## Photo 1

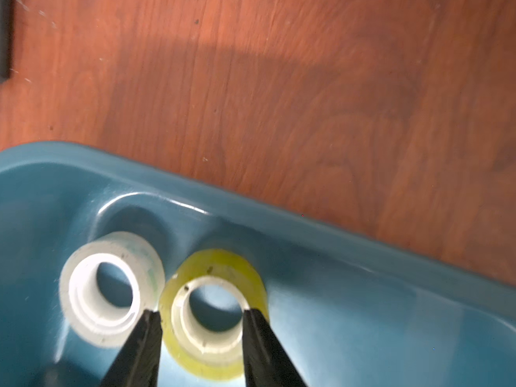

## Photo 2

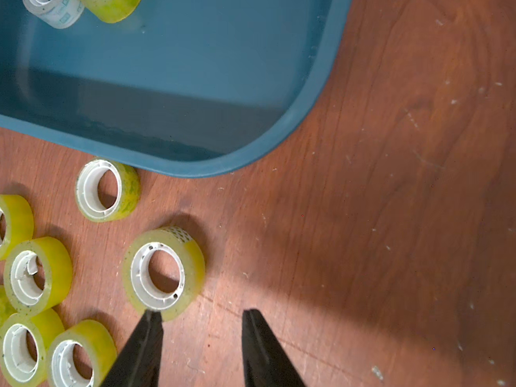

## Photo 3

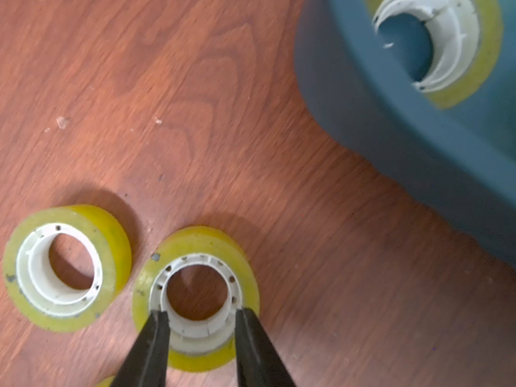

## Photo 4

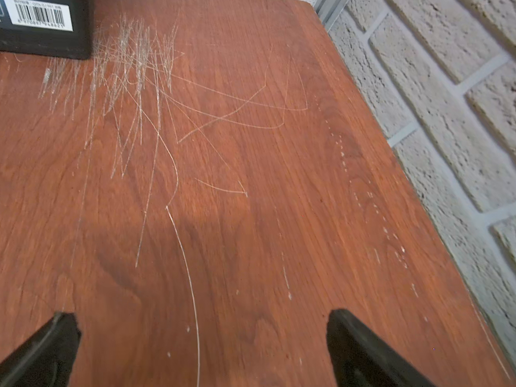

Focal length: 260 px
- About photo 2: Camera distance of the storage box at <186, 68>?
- 15.7 centimeters
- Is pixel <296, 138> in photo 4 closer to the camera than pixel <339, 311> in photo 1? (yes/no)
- no
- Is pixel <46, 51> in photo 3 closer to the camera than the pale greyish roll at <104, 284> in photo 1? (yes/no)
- yes
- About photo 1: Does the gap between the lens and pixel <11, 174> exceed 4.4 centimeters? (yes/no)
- yes
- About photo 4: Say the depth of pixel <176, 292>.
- 16.9 centimeters
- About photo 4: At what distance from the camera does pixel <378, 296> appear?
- 24.7 centimeters
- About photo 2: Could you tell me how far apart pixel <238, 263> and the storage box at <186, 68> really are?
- 11.6 centimeters
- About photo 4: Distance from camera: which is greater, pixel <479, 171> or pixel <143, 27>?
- pixel <479, 171>
